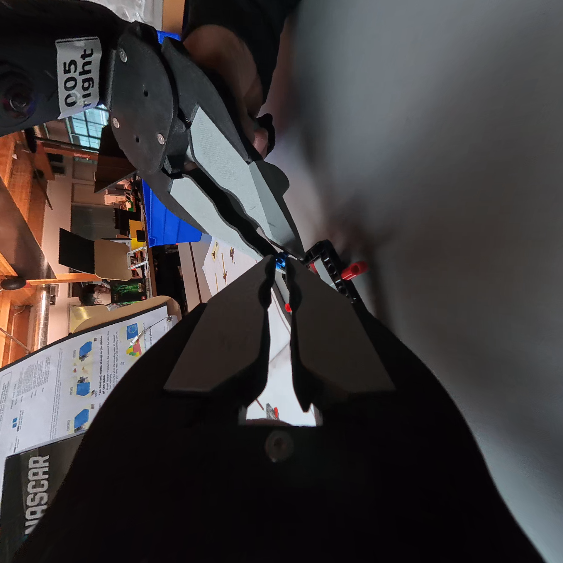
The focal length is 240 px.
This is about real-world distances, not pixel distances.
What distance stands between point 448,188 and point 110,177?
99.5 centimetres

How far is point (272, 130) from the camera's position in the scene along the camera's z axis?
0.723ft

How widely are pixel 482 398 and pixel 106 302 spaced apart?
2.901m

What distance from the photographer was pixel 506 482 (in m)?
0.102

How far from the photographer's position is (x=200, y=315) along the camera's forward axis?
8.9 cm

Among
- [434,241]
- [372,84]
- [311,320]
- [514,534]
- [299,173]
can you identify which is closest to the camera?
[514,534]

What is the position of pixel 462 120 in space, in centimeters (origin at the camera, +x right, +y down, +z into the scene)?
(8.3, -7.4, 10.9)

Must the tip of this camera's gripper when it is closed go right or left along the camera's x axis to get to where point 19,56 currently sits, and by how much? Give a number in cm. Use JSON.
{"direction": "left", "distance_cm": 10.9}

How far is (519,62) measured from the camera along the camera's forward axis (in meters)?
0.092

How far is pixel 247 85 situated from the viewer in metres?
0.176

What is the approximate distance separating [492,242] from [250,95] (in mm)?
193

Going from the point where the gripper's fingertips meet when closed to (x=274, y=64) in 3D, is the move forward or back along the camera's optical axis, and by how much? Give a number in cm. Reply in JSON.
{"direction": "forward", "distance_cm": 4.3}

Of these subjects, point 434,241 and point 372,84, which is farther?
point 372,84

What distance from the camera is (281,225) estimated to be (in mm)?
146

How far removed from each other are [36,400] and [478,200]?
28.30 inches

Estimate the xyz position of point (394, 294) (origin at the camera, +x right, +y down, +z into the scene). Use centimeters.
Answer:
(6.8, 0.8, 14.2)

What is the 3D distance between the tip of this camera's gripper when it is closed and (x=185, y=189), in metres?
0.083

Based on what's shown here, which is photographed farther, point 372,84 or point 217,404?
point 372,84

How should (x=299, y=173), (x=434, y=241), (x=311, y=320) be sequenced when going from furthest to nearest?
(x=299, y=173) > (x=434, y=241) > (x=311, y=320)

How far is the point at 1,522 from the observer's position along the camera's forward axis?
23.8 cm

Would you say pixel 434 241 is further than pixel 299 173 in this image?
No

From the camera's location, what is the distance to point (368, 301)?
0.158 metres

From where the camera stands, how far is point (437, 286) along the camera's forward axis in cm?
12.1

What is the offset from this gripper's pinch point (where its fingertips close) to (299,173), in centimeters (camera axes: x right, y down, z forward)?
(1.7, -8.2, 5.9)

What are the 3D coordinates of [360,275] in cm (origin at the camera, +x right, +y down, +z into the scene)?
(5.4, -0.4, 16.2)

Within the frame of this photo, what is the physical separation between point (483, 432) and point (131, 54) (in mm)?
262

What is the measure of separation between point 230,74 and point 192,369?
186 millimetres
